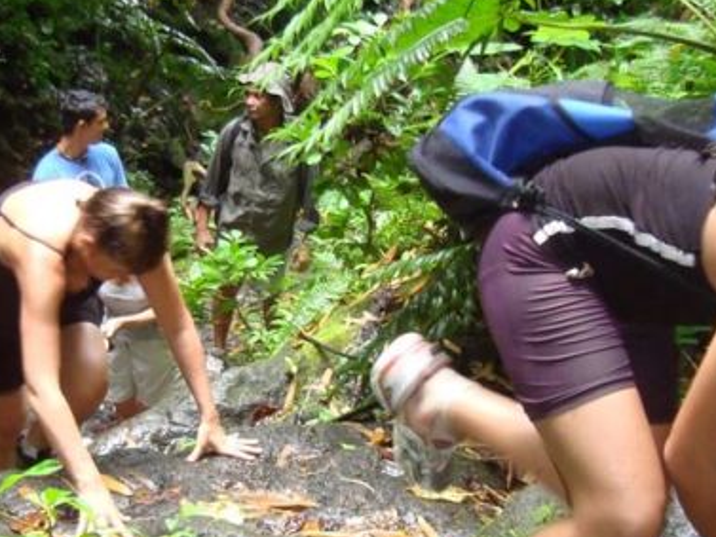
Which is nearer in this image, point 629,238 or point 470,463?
point 629,238

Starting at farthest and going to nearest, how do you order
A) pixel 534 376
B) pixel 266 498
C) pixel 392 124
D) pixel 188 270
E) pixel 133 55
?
pixel 133 55 > pixel 188 270 > pixel 392 124 > pixel 266 498 > pixel 534 376

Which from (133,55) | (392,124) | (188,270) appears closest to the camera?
(392,124)

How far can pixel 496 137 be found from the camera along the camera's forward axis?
2.44 metres

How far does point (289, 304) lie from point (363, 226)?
0.76m

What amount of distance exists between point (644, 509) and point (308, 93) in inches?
219

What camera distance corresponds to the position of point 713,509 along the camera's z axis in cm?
227

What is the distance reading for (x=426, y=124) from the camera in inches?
211

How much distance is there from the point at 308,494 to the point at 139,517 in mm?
718

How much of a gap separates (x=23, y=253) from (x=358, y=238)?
4111 mm

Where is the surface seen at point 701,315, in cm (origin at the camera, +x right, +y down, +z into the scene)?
(64, 9, 237)

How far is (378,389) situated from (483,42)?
2128 mm

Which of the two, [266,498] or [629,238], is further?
[266,498]

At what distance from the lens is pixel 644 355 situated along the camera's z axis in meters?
2.54

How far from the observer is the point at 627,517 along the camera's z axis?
2.14m

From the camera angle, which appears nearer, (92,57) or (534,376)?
(534,376)

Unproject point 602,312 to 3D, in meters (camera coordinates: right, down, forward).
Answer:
(0.45, 0.08, 2.30)

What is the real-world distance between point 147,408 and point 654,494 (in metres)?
4.05

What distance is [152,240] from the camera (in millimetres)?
3428

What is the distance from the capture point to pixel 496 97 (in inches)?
97.0

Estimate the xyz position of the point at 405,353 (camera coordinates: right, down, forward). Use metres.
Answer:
(0.10, 0.19, 2.67)

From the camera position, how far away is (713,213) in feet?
7.08

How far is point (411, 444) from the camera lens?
4423mm
